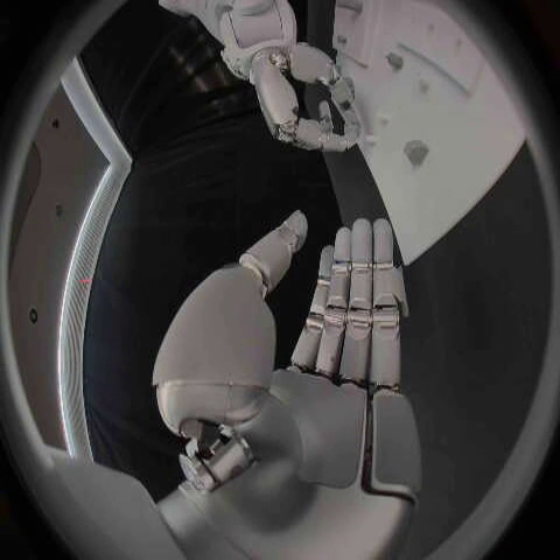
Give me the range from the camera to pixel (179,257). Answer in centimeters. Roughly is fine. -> 72cm
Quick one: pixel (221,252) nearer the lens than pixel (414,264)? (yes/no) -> no
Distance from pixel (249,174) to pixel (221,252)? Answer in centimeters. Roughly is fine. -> 47cm
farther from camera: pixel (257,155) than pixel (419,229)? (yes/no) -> yes
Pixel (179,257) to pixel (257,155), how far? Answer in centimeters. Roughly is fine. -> 74cm
